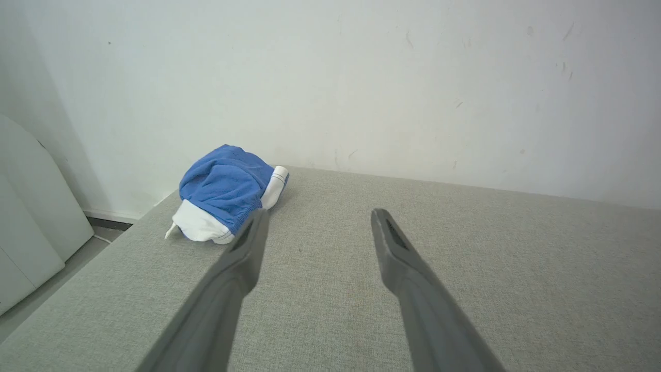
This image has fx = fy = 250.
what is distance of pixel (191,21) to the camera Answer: About 50.8 cm
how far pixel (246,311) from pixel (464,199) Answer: About 34.6 cm
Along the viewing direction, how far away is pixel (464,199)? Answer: About 40.1 cm
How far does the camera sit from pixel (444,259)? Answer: About 28.1 cm
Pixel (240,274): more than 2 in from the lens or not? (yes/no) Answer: Yes
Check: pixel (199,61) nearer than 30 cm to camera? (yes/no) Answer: No
